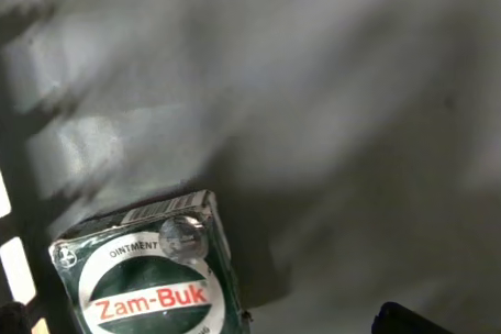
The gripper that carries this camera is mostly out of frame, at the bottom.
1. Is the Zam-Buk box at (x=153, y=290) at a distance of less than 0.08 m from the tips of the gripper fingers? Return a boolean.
true
